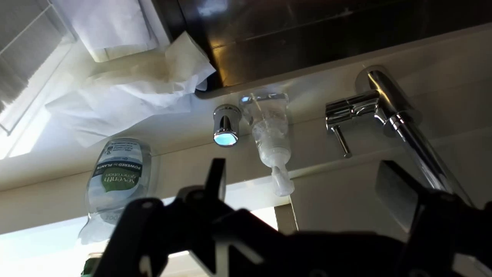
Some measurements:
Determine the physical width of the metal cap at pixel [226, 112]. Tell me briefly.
The width across the metal cap at pixel [226, 112] works out to 3.8 cm.
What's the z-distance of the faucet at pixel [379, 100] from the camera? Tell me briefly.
The z-distance from the camera to the faucet at pixel [379, 100] is 40.3 cm.
